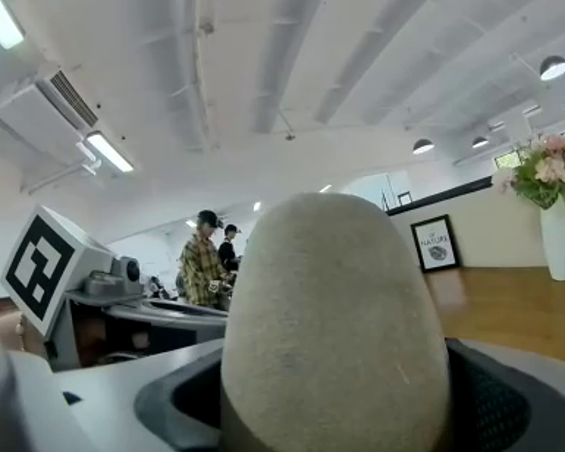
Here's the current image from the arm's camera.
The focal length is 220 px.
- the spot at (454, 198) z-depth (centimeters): 60.9
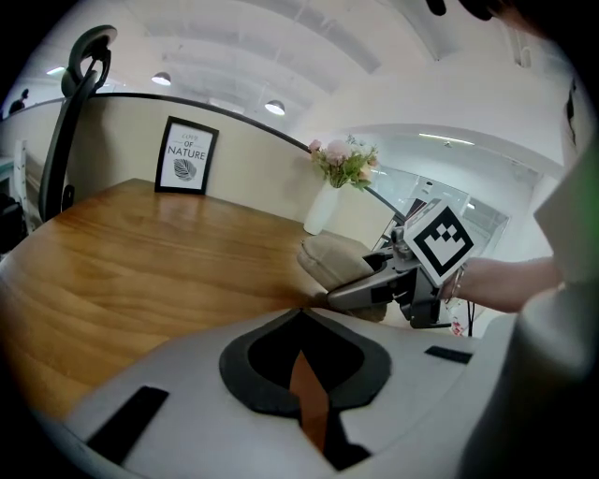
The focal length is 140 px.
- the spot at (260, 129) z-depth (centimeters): 37.1
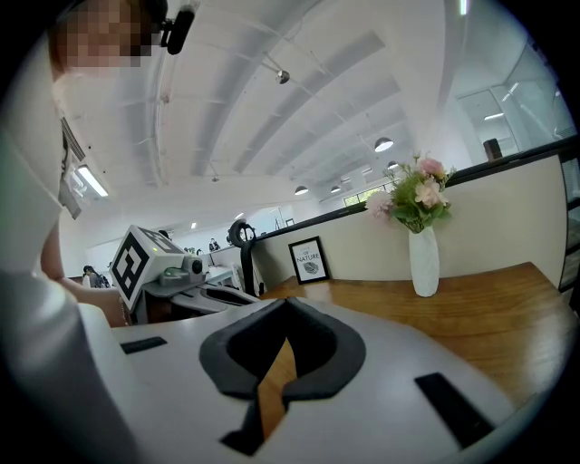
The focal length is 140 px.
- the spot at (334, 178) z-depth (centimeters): 562.5
